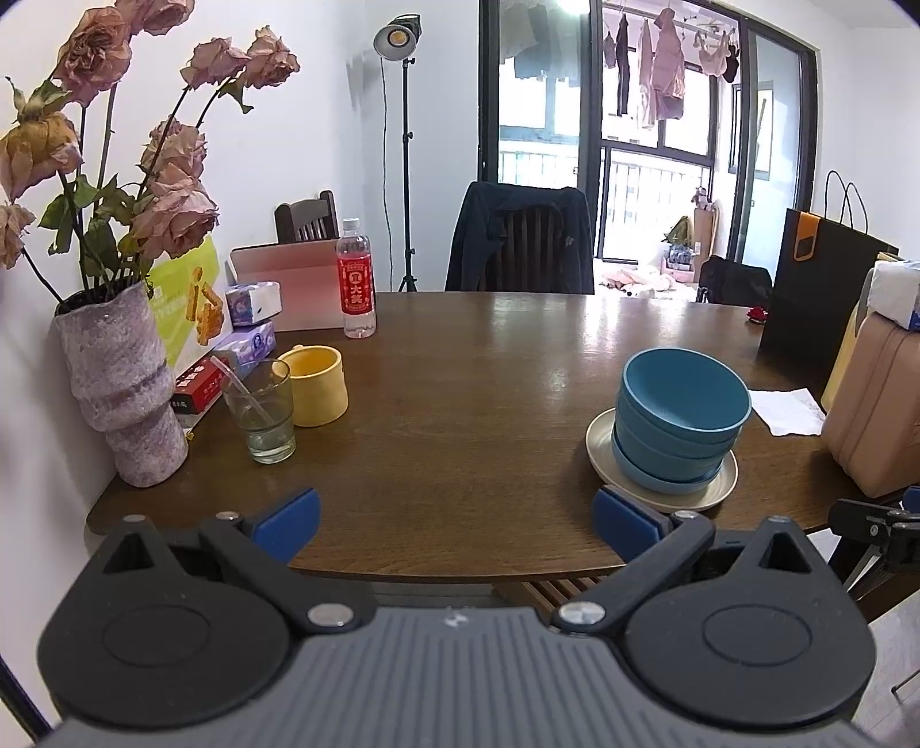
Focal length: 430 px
**Question:** Where should a robot be, left or right of the yellow mug, to push it away from the side edge of the picture it's nearest?
**Answer:** left

**Question:** After a horizontal flip of this frame, like a selfie preview, where would the cream plate at <602, 458> appear: left or right?
**Answer:** left

**Question:** Would a gripper entering from the right border of the photo reach the cream plate at <602, 458> sooner than one entering from the left border?
**Answer:** yes

